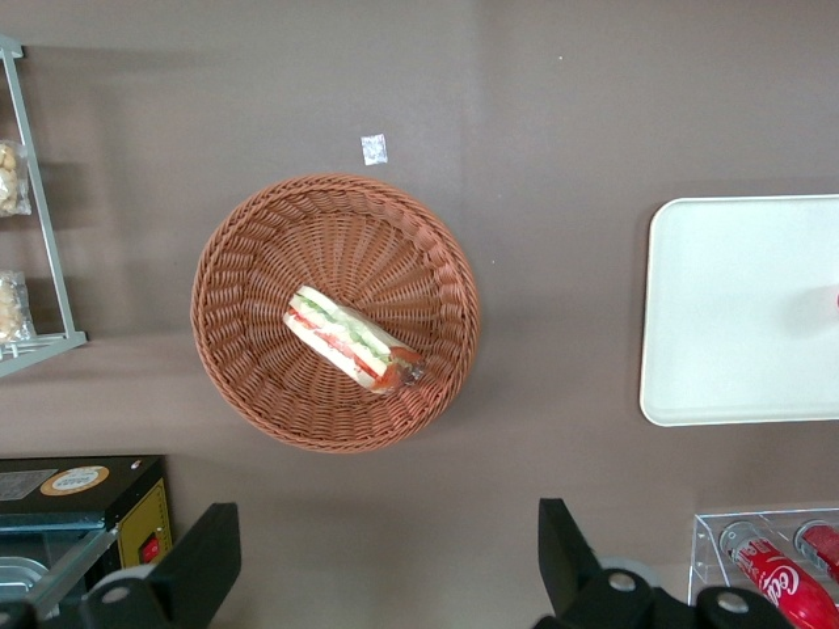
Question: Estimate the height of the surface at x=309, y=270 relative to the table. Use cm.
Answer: 1.7

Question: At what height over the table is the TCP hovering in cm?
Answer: 41.6

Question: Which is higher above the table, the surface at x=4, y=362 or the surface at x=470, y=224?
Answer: surface at x=4, y=362

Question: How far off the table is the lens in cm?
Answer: 56.5

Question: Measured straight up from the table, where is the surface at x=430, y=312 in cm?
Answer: 1.5

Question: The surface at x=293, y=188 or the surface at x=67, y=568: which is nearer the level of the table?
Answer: surface at x=293, y=188

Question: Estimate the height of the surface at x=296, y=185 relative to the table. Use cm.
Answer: 5.3

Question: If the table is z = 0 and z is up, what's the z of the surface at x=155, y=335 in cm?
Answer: 0.0

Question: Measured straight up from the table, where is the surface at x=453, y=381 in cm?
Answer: 5.7

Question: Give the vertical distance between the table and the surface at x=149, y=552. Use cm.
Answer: 6.9

